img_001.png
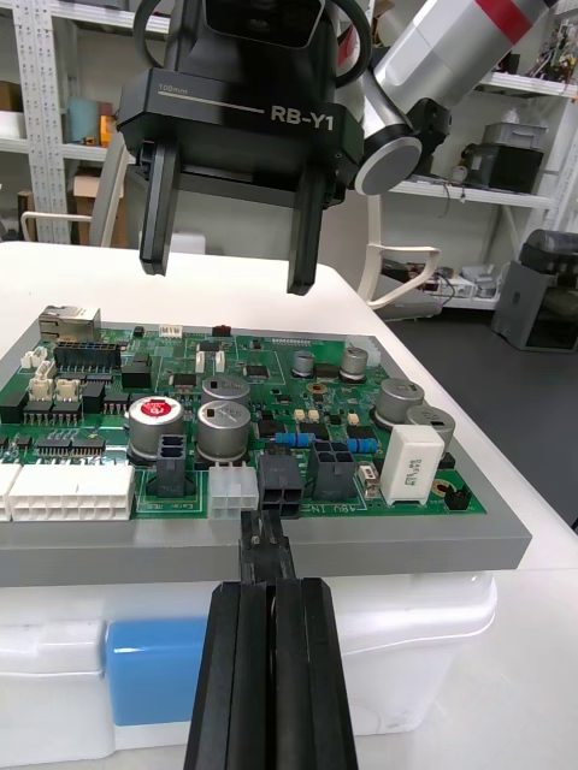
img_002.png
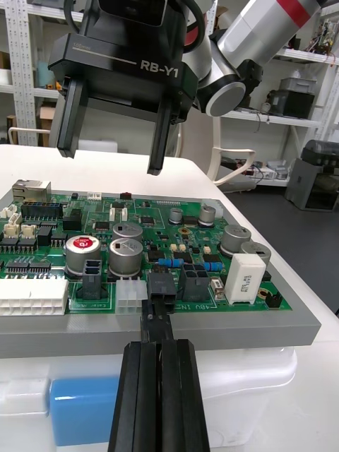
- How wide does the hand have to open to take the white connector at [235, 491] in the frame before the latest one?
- 15 mm
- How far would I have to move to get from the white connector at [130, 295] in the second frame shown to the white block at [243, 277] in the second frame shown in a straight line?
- 55 mm
